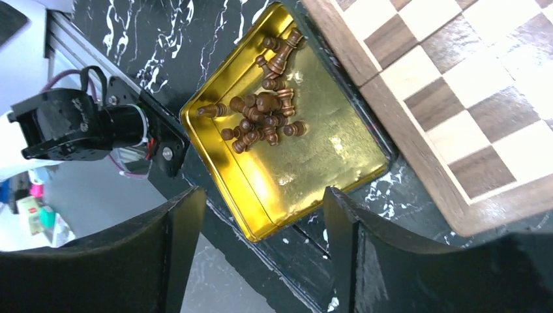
Input: Is the chessman less than 9 centimetres away from the gripper tips or not?
Output: No.
Input: gripper has to go right for the board at (446, 60)?
Output: Yes.
Input: How far away is the gold tray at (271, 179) from the hand's fingertips (centimeters)? Roughly is fine. Say it as you would aloud.
Output: Eighteen centimetres.
